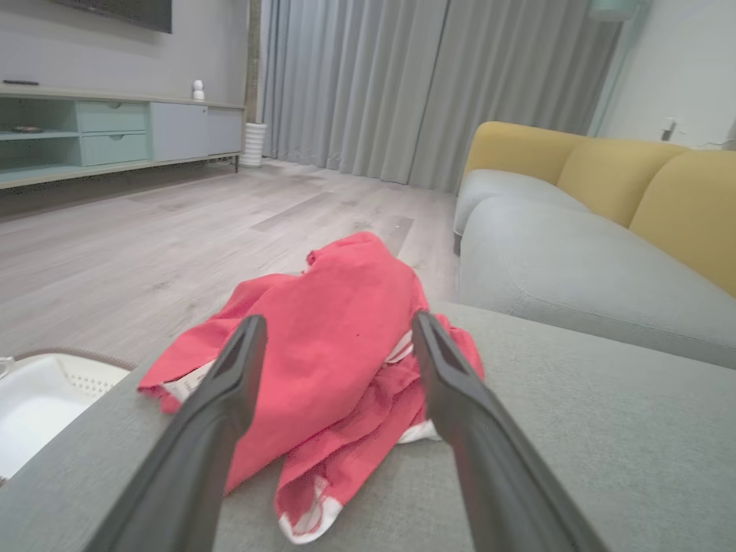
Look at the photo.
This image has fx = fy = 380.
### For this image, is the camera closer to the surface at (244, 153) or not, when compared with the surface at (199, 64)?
No.

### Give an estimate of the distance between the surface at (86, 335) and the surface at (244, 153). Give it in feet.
8.7

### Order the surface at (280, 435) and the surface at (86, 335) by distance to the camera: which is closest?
surface at (280, 435)

